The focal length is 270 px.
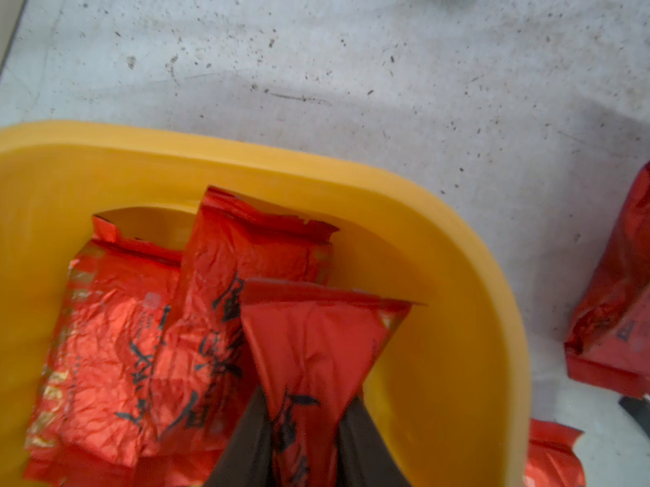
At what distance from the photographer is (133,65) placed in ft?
0.407

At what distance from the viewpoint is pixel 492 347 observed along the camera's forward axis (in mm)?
73

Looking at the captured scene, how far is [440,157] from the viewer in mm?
139

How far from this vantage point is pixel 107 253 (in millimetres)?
100

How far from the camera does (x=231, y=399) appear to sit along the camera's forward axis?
84mm

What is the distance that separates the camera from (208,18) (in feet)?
0.420

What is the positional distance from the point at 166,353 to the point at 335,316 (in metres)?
0.053

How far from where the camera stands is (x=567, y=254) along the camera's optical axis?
14.4 cm

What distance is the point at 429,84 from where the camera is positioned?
138 millimetres

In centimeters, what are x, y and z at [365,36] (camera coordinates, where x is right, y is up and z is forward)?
(1.9, 9.6, 13.5)

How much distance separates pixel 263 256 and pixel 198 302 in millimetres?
24

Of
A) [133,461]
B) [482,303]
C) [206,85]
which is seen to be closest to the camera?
[482,303]

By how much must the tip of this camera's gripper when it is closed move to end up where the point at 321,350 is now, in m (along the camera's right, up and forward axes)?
(0.006, 0.022, -0.023)

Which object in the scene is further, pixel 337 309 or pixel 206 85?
pixel 206 85

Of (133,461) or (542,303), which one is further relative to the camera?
(542,303)

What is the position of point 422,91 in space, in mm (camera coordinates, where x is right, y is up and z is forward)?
(47, 70, 138)

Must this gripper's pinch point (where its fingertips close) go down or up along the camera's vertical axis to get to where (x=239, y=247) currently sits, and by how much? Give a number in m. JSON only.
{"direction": "up", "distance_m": 0.047}

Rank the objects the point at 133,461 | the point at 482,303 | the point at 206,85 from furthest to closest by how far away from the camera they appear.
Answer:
the point at 206,85, the point at 133,461, the point at 482,303

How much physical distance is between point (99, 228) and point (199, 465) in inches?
3.51

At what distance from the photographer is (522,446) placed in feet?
0.228

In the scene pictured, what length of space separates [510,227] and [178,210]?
0.157 meters

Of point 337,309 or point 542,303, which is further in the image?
point 542,303

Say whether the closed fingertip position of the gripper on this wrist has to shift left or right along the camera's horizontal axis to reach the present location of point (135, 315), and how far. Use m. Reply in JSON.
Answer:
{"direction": "left", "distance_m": 0.064}

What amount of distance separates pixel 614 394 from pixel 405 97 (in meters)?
0.168

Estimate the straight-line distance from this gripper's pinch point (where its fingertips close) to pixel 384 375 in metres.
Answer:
0.043

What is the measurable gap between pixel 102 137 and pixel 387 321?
0.084 metres

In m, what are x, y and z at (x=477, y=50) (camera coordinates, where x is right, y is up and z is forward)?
(0.075, 0.090, 0.141)
